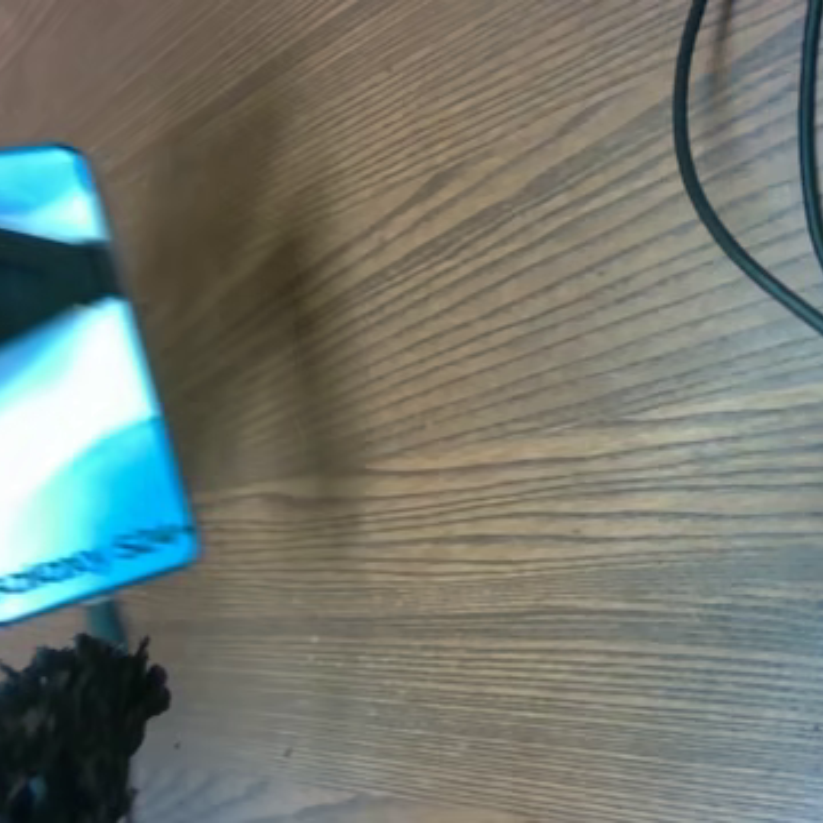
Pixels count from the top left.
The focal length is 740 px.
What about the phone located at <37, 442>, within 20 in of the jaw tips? yes
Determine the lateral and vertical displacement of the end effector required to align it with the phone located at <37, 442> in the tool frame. left: 6.3 in, down: 1.7 in
